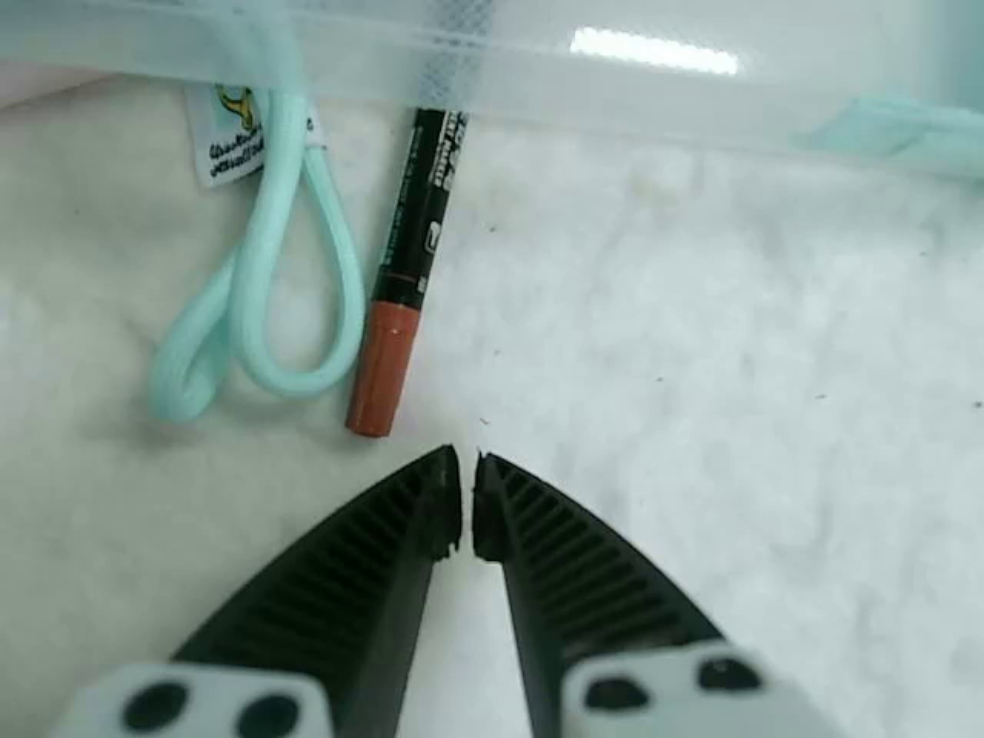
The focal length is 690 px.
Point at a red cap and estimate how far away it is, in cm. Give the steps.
Position in the image: (383, 369)
Edge pixels: (365, 435), (397, 304)
Apparent size = √((397 − 365)² + (435 − 304)²) = 135 px
True size ≈ 2.9 cm
Depth = focal length × true size / apparent size = 690 × 2.9 / 135 = 14.8 cm
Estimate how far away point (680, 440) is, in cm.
17.0
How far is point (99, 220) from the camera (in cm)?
14.6
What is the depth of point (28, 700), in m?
0.14
